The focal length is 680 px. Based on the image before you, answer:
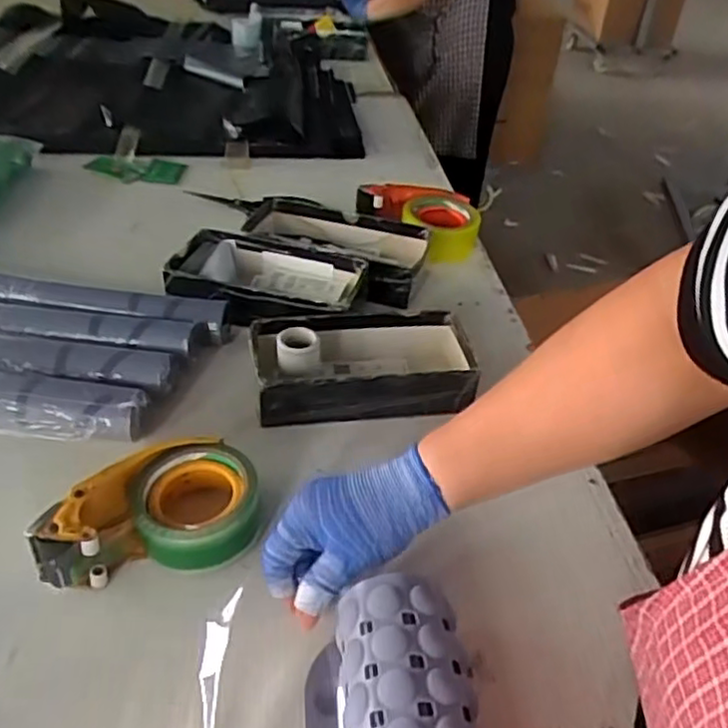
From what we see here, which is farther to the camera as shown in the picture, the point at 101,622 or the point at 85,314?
the point at 85,314

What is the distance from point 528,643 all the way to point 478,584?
56 mm

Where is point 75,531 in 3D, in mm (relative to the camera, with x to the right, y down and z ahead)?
(-202, 117, 473)

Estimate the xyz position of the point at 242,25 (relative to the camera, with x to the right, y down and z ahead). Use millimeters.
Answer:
(-359, -1002, 1999)

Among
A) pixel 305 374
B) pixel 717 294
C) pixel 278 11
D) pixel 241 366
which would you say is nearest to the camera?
pixel 717 294

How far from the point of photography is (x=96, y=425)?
0.60 m

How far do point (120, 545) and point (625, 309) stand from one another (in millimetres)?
407

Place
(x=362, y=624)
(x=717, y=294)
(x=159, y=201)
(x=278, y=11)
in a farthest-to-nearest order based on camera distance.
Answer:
(x=278, y=11), (x=159, y=201), (x=362, y=624), (x=717, y=294)

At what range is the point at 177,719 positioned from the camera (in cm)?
43.1

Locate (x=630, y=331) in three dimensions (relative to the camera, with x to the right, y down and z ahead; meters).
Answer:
(0.158, -0.019, 0.400)

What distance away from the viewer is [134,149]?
3.831 feet

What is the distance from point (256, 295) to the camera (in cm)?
74.8

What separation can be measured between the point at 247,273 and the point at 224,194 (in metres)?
0.25

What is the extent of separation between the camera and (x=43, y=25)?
1923 millimetres

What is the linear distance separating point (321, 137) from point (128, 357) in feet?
2.38

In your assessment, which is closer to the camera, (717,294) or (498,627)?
(717,294)

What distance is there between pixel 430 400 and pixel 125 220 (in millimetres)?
612

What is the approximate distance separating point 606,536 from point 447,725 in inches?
10.51

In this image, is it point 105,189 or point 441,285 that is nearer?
point 441,285

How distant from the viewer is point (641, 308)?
400 millimetres

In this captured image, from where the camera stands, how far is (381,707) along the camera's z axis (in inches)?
15.06

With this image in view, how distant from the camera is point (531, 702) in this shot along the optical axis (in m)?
0.46

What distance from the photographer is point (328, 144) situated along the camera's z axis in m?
1.23
